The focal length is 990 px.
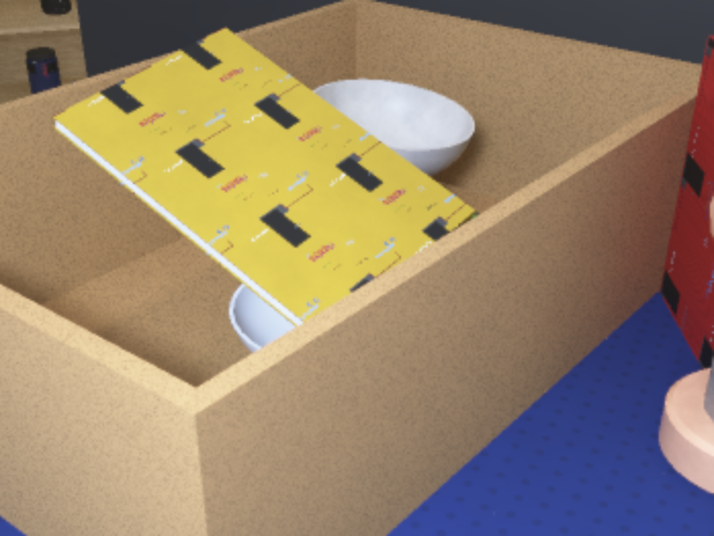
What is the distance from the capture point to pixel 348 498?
1.758 ft

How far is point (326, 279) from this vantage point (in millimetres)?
613

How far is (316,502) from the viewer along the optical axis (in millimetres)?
510

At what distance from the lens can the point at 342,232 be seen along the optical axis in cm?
64.2

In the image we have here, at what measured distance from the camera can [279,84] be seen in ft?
2.368

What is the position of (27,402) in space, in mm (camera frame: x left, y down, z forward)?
(172, 70, 510)

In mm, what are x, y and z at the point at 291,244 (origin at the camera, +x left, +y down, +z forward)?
(41, -15, 626)

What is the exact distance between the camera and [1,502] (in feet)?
1.934

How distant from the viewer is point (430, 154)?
0.853 m

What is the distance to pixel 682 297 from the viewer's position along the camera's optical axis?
78.7 centimetres

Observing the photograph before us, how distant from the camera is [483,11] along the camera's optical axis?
1.116 m
